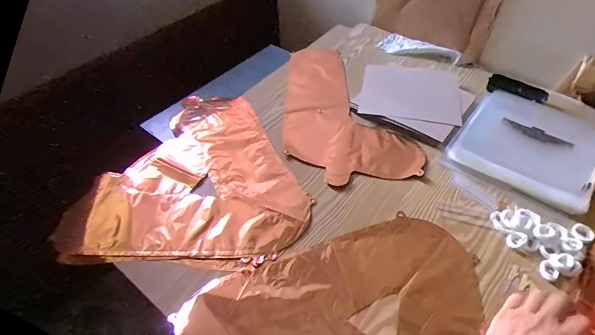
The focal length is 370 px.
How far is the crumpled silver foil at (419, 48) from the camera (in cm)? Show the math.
Endpoints: (380, 41), (459, 60)
Physical size ≈ 18.9 cm
Size in pixels = √((459 − 380)² + (60 − 41)²) = 81 px
Depth = focal length × physical size / size in pixels = 370 × 18.9 / 81 = 86.3 cm
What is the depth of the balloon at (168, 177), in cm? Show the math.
Endpoints: (60, 220), (310, 220)
Physical size ≈ 43.9 cm
Size in pixels = 310 − 60 = 250 px
Depth = focal length × physical size / size in pixels = 370 × 43.9 / 250 = 65.0 cm
